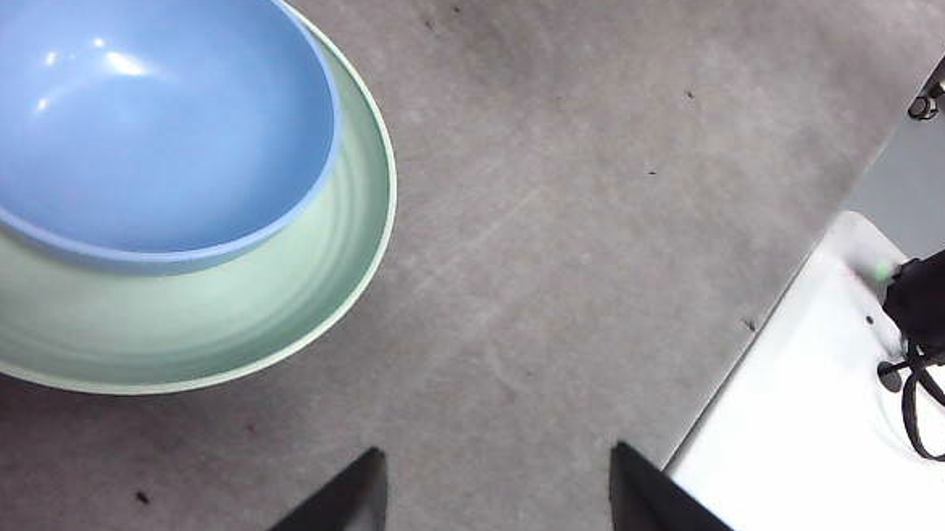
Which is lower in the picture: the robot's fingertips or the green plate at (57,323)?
the robot's fingertips
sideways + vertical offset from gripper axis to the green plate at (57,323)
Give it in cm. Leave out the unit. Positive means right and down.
[-15.6, 3.0]
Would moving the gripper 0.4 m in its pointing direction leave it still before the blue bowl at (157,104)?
no
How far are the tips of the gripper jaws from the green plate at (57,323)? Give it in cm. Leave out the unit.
20.6
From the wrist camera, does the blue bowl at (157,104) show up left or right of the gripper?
left
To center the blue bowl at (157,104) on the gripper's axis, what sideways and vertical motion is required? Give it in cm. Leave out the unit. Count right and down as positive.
[-14.5, -3.7]
